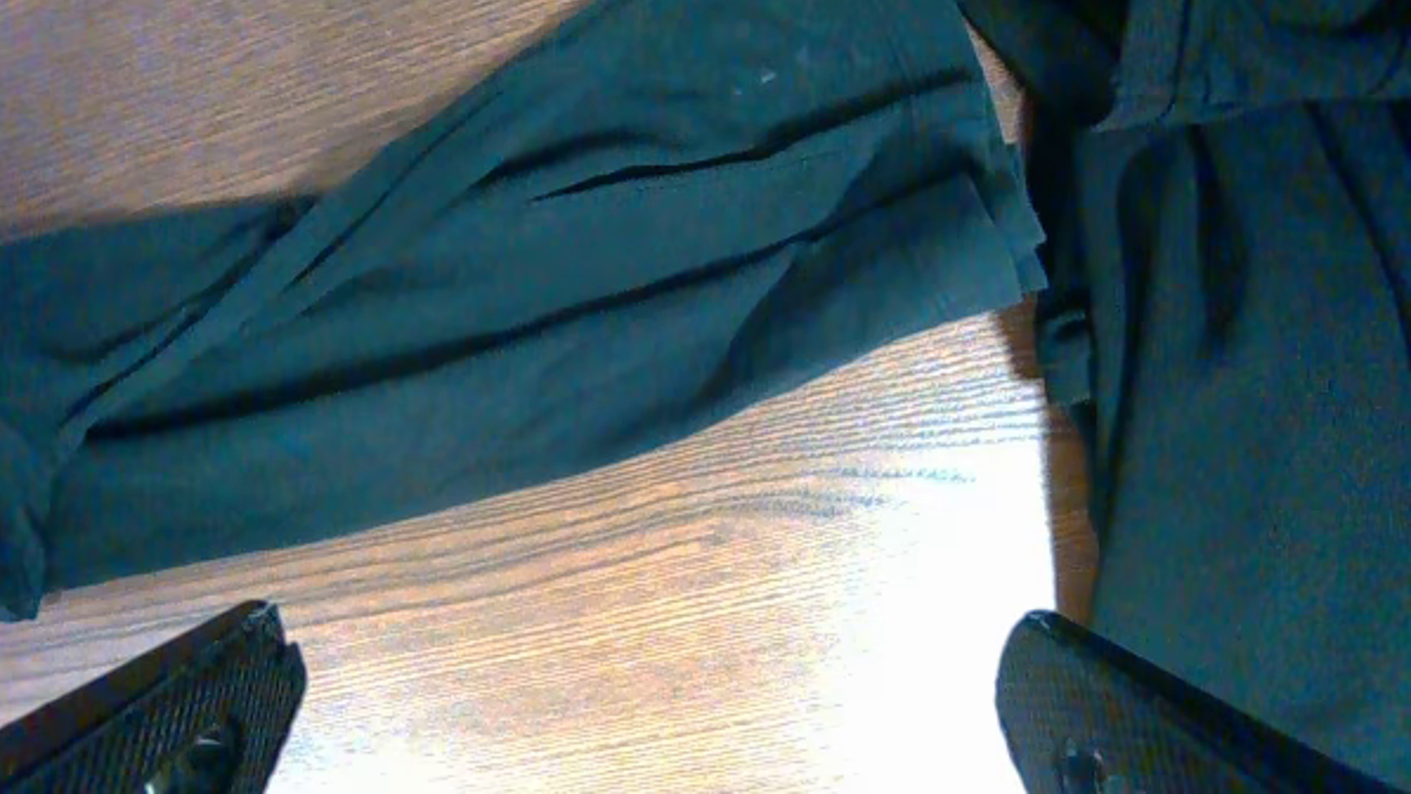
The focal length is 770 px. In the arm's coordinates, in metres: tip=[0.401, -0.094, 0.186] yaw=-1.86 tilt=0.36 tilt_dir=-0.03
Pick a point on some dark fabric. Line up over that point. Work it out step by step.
Dark fabric: at (1208, 57)
Going straight down, the gripper lands at: (700, 420)
Error right in the picture ≈ 0.145 m
Error up in the picture ≈ 0.113 m
Picture right, in the arm's axes = (cos(yaw), sin(yaw)) = (cos(-1.86), sin(-1.86)) = (-0.285, -0.958)
Picture up, in the arm's axes = (-sin(yaw), cos(yaw)) = (0.958, -0.285)
Move = error right · picture right + error up · picture up = 0.145 · (-0.285, -0.958) + 0.113 · (0.958, -0.285) = (0.067, -0.171) m
New position = tip + move = (0.401, -0.094) + (0.067, -0.171) = (0.468, -0.265) m
Length of the move = √(0.067² + (-0.171)²) = 0.184 m
Lined up already (within 0.02 m)? 0.184 ≥ 0.02, so no
